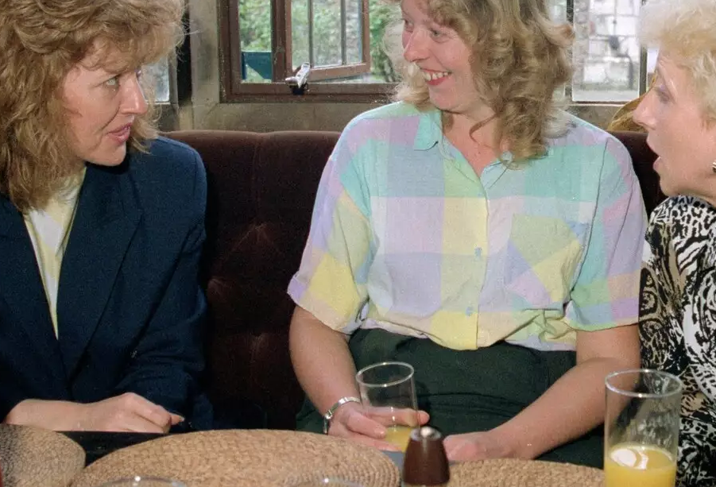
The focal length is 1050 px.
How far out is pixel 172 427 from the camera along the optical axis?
1.78 m

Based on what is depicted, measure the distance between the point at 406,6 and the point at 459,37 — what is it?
143mm

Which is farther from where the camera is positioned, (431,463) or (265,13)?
(265,13)

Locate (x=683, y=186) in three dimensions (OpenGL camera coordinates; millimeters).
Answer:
(545, 96, -1736)

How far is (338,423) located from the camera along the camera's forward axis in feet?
5.74

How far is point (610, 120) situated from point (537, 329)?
4.82ft

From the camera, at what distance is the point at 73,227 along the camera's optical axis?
1905 millimetres

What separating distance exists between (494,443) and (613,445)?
20.4 inches

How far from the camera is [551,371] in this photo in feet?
6.41

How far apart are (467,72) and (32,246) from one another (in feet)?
2.82

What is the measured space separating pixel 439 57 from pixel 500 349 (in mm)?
568

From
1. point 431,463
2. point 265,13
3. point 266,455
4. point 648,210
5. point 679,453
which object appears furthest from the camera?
point 265,13

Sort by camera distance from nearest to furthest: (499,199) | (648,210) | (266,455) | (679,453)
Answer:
1. (266,455)
2. (679,453)
3. (499,199)
4. (648,210)

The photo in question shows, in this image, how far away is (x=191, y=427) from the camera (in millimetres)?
1934

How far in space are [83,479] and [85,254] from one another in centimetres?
66

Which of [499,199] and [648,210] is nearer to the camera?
[499,199]

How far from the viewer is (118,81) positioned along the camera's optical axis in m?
1.90

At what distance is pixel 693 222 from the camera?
1778 mm

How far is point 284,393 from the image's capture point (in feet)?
8.24

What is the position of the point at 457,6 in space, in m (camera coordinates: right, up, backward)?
(0.19, 0.45, -1.99)

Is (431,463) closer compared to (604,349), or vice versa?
(431,463)

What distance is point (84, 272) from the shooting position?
189 centimetres

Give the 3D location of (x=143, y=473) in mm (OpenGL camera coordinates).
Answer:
(-268, -287, -1332)
